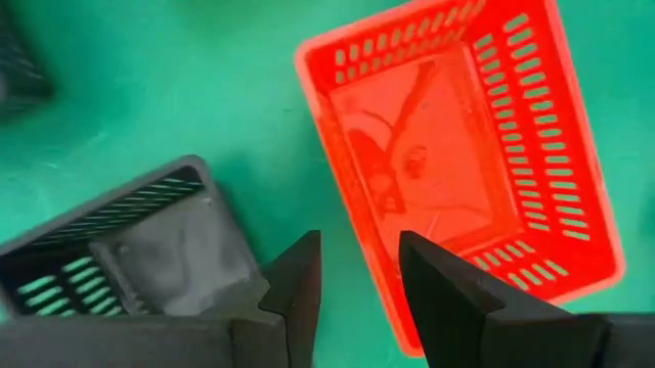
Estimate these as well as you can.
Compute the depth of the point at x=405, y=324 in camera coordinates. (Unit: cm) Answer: about 13.8cm
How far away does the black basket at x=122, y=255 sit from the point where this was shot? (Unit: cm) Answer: about 20.5cm
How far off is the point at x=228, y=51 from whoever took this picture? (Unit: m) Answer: about 0.196m
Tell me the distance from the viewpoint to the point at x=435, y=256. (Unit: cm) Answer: about 8.0cm
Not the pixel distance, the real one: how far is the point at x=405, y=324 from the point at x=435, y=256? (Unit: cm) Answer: about 7.1cm
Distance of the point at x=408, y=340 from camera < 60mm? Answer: nope
